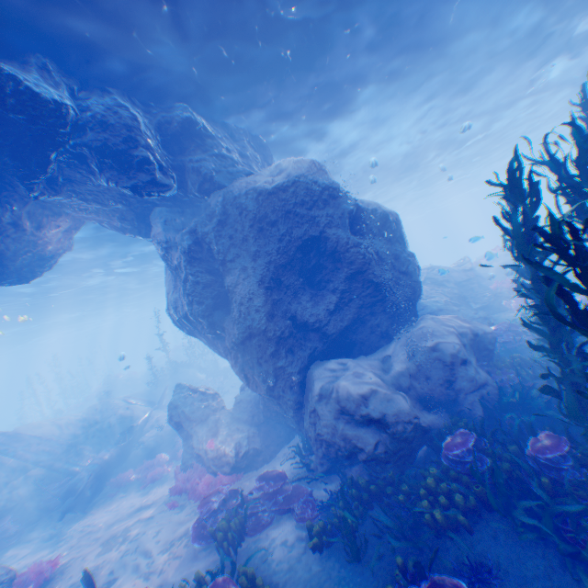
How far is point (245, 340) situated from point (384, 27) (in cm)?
1099

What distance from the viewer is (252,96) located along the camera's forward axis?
1038 centimetres

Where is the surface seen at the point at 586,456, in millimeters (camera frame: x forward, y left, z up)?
(5238, -5214, -2889)

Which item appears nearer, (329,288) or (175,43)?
(175,43)

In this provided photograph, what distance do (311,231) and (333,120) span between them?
762 centimetres

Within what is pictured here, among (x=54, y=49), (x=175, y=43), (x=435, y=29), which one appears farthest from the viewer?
(x=435, y=29)

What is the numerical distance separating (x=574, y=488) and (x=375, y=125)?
1643cm

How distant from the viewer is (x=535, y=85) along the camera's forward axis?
1814cm

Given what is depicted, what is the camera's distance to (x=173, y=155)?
31.9 ft

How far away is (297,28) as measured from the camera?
827cm

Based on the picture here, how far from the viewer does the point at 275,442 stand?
1210cm

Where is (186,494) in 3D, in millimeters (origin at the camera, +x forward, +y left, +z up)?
(11000, 4039, -7511)

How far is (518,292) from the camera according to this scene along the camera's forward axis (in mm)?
5086

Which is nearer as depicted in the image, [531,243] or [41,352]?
[531,243]

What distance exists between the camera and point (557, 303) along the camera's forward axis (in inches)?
202

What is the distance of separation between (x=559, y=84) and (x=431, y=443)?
82.3ft

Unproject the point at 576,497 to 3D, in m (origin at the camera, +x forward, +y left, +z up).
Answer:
(5.29, -5.08, -3.66)

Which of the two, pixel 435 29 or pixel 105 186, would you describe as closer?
pixel 105 186

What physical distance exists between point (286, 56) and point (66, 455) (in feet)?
72.7

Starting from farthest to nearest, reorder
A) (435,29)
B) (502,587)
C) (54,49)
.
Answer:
(435,29) → (54,49) → (502,587)

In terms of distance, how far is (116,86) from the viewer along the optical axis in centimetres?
811

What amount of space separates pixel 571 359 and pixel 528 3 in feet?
44.1

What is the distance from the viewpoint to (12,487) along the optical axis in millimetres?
15500
